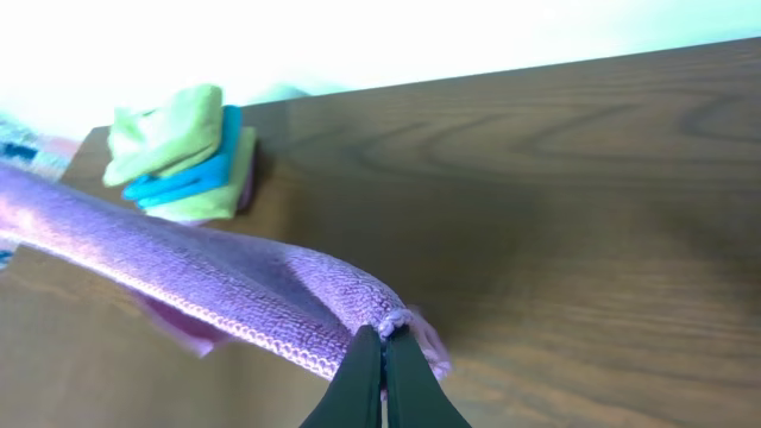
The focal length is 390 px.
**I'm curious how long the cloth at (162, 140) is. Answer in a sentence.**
The object referred to as the cloth at (162, 140) is roughly 154 millimetres long.

